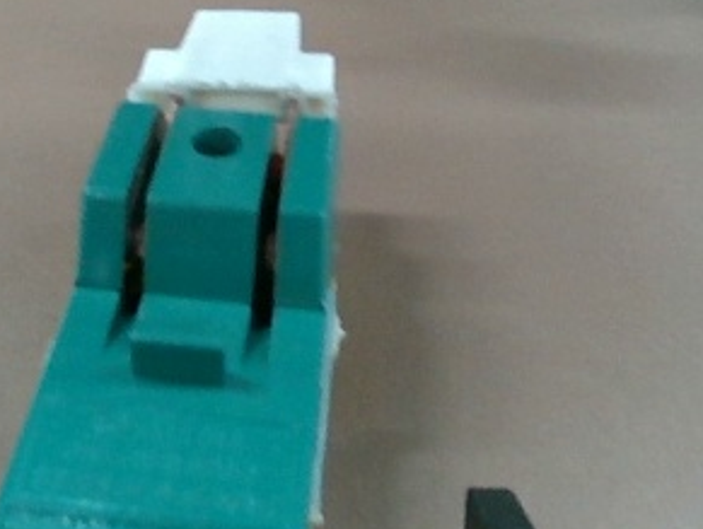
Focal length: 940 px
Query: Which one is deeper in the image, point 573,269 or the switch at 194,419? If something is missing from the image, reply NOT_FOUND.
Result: Looks like point 573,269.
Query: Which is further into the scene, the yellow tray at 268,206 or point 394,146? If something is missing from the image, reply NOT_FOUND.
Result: NOT_FOUND
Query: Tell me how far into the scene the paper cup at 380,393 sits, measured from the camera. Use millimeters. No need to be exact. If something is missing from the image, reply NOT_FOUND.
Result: NOT_FOUND
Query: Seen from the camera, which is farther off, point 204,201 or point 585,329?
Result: Point 585,329 is more distant.
